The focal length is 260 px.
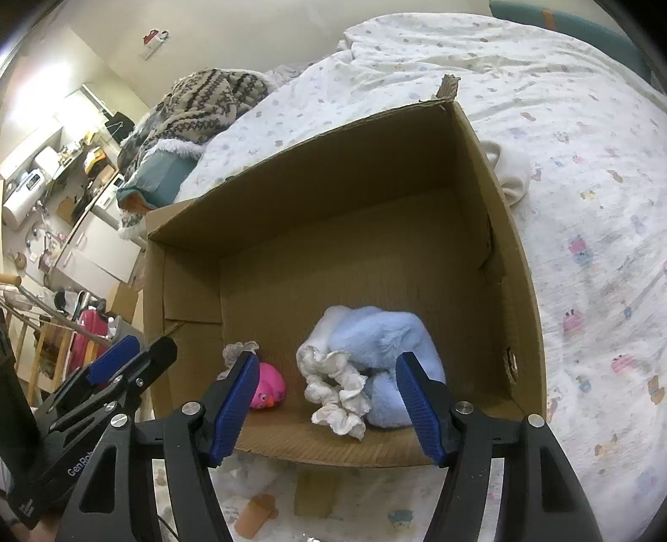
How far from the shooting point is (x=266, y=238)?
270 millimetres

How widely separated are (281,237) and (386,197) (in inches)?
4.49

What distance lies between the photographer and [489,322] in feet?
0.561

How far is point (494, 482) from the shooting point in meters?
0.106

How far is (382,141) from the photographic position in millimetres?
151

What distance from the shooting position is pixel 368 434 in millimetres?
136

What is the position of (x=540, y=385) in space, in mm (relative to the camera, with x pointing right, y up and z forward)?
(90, -47, 78)

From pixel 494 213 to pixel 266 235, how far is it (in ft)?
0.697

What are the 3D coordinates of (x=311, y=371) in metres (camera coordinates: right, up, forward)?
(-0.014, -0.062, 0.153)

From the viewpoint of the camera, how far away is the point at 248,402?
0.094m

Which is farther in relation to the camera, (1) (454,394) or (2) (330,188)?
(2) (330,188)

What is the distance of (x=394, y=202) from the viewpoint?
0.741ft

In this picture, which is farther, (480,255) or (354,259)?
(354,259)

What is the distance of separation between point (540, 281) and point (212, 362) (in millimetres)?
336

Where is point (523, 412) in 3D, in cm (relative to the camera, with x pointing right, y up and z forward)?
(10.4, -7.4, 9.7)

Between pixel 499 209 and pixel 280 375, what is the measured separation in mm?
221

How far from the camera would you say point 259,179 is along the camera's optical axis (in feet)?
0.567

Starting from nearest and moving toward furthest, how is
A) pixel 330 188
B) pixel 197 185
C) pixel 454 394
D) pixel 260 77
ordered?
pixel 454 394 → pixel 330 188 → pixel 197 185 → pixel 260 77

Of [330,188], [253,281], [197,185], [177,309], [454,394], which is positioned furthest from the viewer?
[197,185]

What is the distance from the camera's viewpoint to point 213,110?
0.634m

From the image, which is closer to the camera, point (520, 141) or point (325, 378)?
point (325, 378)

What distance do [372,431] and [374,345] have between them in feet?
0.183

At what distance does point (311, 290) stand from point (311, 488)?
0.182 m
